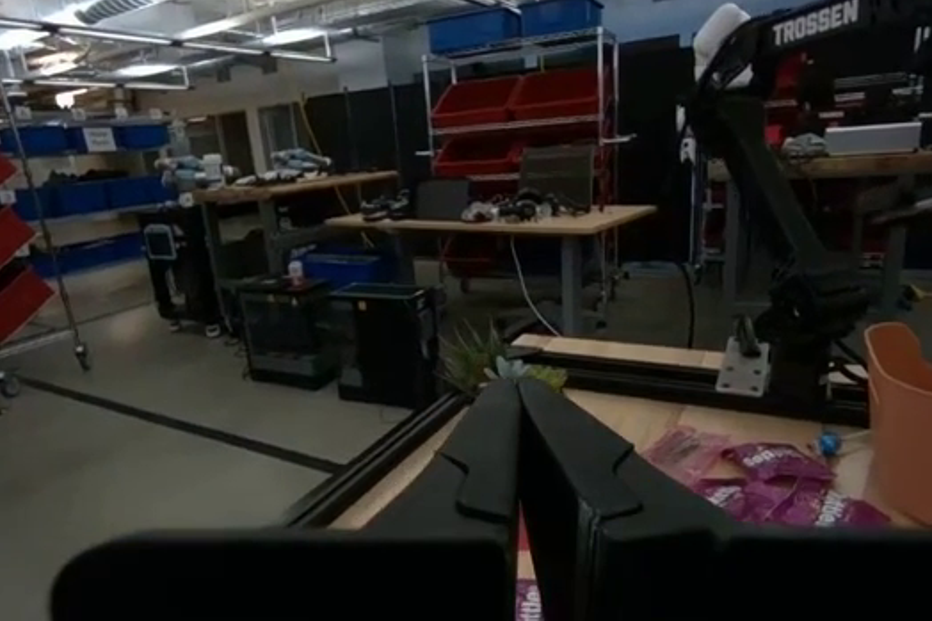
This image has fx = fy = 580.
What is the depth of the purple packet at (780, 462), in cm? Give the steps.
True size ≈ 7.8 cm
Opposite edges: (731, 462), (819, 462)
Size in the image = 819 - 731 = 88 px
Distance = focal length · true size / size in the image = 580 · 7.8 / 88 = 51.4 cm
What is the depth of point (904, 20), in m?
0.461
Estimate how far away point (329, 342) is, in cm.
293.2
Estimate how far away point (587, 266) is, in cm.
332.6
